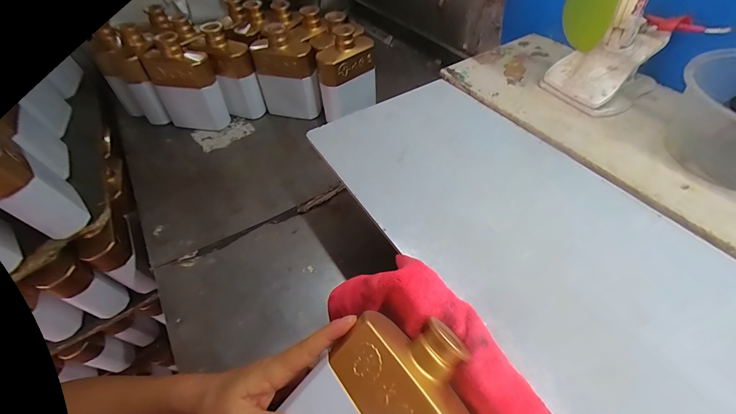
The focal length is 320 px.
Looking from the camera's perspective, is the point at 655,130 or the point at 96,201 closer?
the point at 655,130

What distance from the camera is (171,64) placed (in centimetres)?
59.8

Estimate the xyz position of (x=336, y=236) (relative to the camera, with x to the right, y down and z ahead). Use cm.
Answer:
(-5.0, 4.7, 50.3)

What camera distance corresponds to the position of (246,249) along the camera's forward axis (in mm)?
471

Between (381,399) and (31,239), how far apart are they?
544 mm

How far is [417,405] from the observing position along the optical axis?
0.657ft

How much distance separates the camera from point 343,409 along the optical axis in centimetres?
23.3

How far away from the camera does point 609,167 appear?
0.349 meters

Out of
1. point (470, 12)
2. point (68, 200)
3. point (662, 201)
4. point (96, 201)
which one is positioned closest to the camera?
point (662, 201)

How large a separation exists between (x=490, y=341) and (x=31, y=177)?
0.572m

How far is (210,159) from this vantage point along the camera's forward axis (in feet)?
2.015

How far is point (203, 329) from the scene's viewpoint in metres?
0.392

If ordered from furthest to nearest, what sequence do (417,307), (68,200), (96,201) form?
(96,201)
(68,200)
(417,307)

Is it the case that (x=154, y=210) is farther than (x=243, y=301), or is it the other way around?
(x=154, y=210)

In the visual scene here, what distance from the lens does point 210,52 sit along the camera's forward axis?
23.53 inches

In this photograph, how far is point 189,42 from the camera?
26.45 inches

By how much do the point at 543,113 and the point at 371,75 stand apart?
0.302m

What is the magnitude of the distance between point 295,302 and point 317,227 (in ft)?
0.434

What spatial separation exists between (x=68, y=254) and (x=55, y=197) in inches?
4.77

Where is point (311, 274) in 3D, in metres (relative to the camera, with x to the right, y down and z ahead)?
(-0.076, 0.092, 0.434)

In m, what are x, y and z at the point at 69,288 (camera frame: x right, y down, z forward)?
(-0.491, 0.134, 0.524)

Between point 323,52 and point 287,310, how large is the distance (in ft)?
1.357

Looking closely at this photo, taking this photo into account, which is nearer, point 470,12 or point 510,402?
point 510,402
